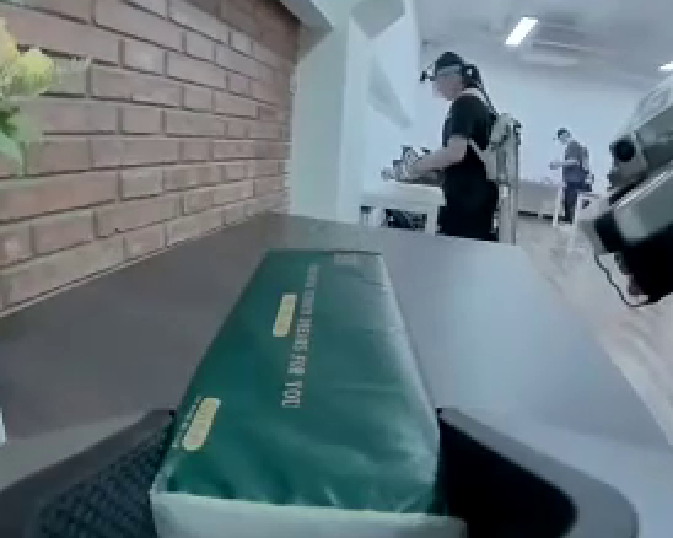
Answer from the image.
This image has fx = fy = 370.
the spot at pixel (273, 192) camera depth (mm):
1234
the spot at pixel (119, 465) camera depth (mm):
77
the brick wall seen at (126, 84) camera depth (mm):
529
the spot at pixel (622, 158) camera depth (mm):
257
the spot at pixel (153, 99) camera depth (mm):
600
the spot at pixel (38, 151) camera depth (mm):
400
